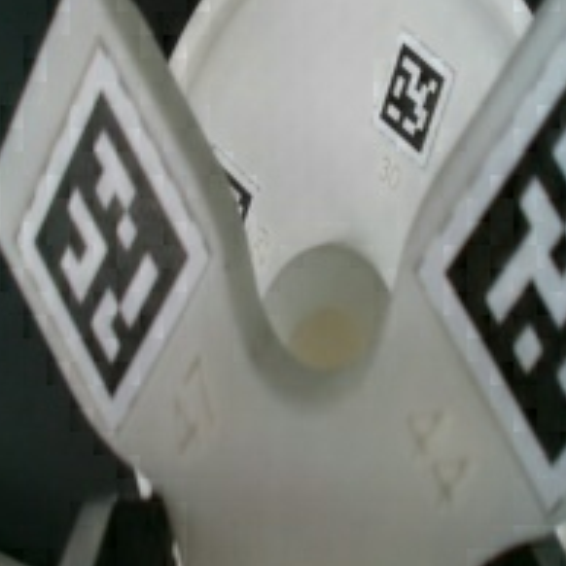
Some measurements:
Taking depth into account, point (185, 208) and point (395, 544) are 4.0 cm apart.
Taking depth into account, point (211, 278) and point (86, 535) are 3.1 cm apart.
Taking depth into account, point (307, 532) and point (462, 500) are 2.2 cm apart.
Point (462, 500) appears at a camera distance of 6.1 cm.
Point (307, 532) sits 6.8 cm from the camera.
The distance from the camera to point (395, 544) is 6.5 cm.
